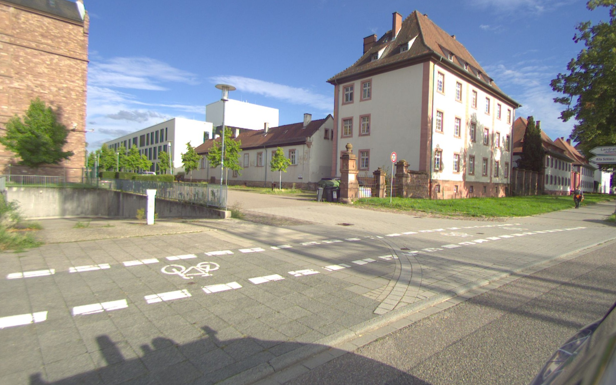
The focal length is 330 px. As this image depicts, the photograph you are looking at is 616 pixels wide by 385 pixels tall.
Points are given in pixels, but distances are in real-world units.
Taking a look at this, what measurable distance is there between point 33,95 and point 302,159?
28.7 meters

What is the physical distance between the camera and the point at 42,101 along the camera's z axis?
28551mm

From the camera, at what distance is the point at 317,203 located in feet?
62.3

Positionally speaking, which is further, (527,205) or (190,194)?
(527,205)

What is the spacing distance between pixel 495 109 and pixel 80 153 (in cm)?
4680

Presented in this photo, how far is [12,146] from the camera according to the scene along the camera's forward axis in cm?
2671

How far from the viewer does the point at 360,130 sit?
32.3m

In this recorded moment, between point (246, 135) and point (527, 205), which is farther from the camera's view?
point (246, 135)

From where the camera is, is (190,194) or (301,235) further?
(190,194)

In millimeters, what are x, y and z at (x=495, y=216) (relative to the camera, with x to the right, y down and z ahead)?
(8765, 1066, 15455)

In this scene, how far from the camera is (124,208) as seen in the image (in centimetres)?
2243

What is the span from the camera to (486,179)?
3616 centimetres

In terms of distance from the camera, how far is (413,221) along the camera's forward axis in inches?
469

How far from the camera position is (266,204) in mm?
17415

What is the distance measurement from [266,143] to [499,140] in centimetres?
2881

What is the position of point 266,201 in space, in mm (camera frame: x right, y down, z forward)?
(-2469, 507, 19465)

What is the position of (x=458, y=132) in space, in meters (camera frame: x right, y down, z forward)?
(14.27, -5.49, 31.31)

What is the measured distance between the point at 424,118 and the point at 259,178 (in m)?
24.9

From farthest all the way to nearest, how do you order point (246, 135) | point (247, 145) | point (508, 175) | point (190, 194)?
point (246, 135) > point (247, 145) > point (508, 175) > point (190, 194)

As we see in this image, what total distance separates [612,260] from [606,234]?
4538mm

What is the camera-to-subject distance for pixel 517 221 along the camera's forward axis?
1374 cm

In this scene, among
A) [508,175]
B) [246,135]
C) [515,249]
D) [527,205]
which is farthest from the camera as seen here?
[246,135]

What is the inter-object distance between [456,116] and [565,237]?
77.9ft
